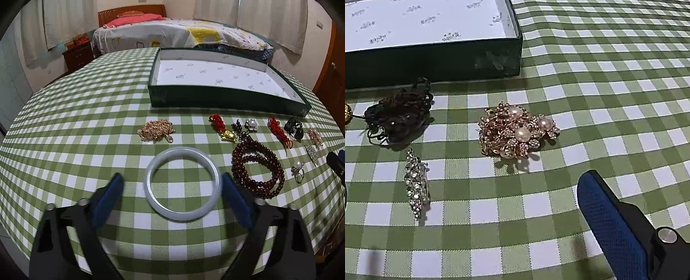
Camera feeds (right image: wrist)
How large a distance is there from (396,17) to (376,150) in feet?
0.626

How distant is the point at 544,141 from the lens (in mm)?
182

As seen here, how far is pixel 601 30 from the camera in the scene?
0.282 meters

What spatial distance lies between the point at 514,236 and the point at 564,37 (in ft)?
0.648

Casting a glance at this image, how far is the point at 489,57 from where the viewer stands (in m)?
0.201

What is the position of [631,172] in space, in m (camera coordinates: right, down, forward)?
(0.071, 0.022, 0.169)

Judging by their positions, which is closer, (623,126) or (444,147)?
(444,147)

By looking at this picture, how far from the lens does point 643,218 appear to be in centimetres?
8.9

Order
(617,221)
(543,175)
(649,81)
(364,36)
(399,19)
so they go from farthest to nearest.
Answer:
1. (399,19)
2. (364,36)
3. (649,81)
4. (543,175)
5. (617,221)

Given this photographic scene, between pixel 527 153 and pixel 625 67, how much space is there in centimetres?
13.3

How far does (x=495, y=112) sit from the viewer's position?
7.25 inches

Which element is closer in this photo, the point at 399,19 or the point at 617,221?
the point at 617,221

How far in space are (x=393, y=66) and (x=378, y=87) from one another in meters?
0.027

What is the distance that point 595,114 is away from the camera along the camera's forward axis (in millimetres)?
200

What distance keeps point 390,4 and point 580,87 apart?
0.261 m

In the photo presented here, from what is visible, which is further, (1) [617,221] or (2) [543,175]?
(2) [543,175]

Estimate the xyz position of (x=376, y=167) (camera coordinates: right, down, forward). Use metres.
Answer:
(-0.084, 0.019, 0.159)

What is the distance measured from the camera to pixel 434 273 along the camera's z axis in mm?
124

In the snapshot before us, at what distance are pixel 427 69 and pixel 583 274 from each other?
171 mm

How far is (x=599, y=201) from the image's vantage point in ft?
0.343

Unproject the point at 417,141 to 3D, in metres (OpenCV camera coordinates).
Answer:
(-0.063, 0.002, 0.174)

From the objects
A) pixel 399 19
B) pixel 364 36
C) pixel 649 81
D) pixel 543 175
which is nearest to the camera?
pixel 543 175

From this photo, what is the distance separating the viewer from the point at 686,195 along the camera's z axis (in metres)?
0.159
